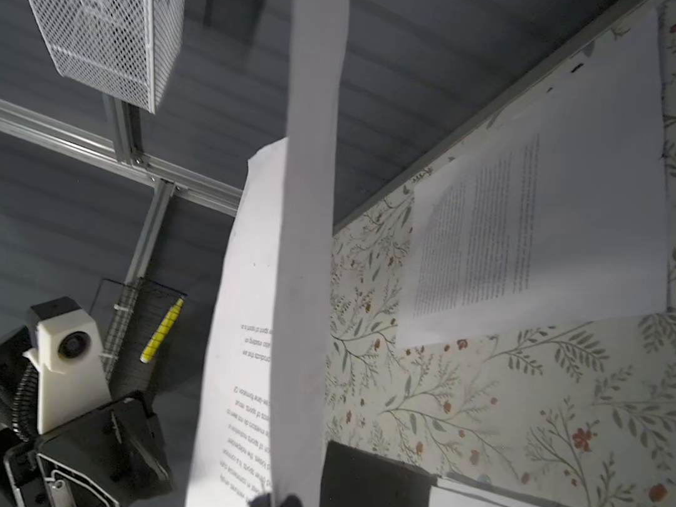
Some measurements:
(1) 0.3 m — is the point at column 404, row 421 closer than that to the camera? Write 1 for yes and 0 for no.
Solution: 0
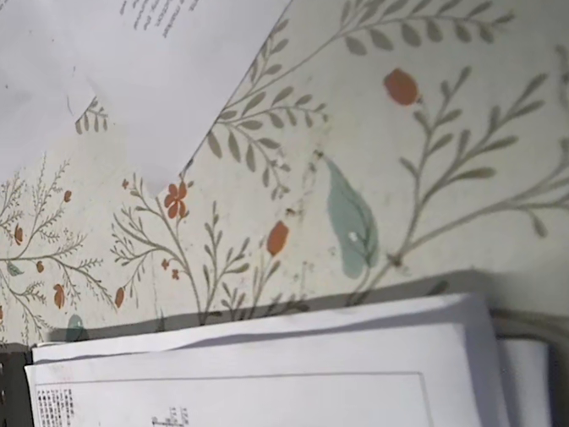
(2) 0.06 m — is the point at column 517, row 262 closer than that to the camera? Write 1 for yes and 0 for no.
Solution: 0
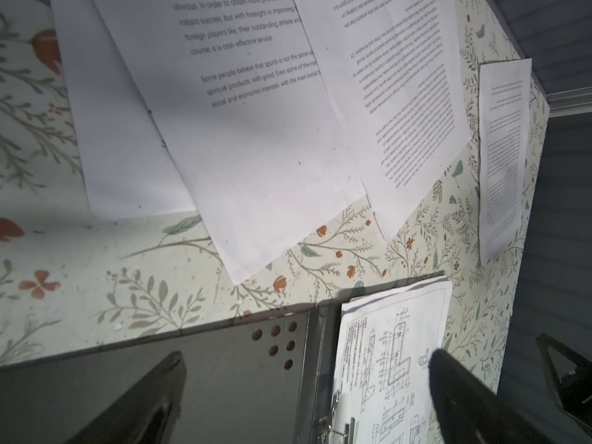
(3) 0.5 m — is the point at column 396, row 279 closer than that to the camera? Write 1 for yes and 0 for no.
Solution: 1
